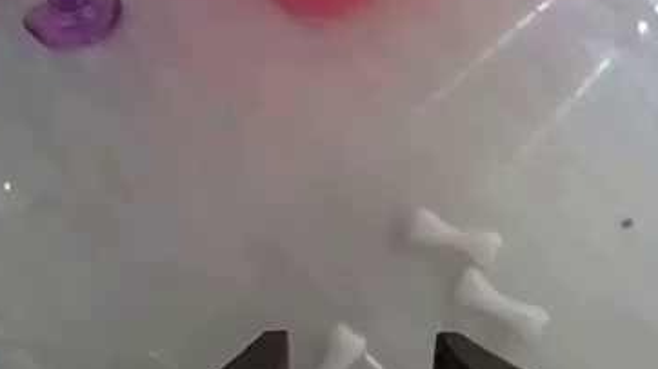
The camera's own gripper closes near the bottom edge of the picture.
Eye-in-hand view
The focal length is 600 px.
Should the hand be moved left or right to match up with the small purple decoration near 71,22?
left
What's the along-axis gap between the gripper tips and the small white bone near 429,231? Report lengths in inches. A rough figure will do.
2 in
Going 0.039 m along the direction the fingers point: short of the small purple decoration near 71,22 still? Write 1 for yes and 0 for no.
1
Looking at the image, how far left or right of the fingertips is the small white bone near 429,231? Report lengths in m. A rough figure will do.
0.02 m right
